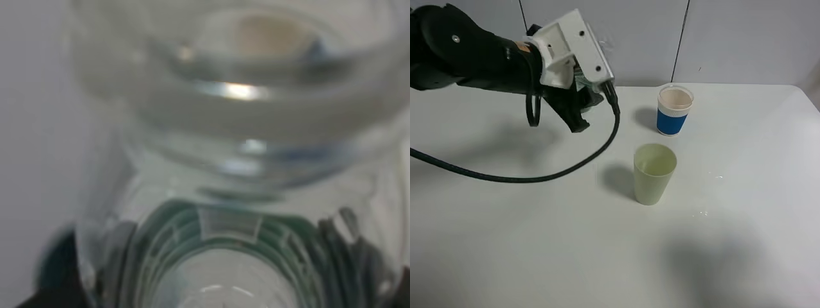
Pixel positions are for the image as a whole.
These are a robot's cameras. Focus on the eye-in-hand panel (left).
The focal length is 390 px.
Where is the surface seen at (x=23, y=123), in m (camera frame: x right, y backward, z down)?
(-0.137, -0.291, -0.024)

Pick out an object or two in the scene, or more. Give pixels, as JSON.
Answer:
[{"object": "bottle", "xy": [236, 129]}]

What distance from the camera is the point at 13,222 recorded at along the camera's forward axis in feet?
0.959

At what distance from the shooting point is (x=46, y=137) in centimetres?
29.2

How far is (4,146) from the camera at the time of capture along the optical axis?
29.0 cm

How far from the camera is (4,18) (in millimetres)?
294

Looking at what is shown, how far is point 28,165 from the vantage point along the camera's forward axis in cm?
29.1

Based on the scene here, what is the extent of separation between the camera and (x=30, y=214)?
29.2 cm

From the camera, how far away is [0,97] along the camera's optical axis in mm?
290

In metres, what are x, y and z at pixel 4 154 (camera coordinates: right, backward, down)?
(-0.151, -0.290, -0.002)

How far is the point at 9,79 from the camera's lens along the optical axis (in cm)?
29.1
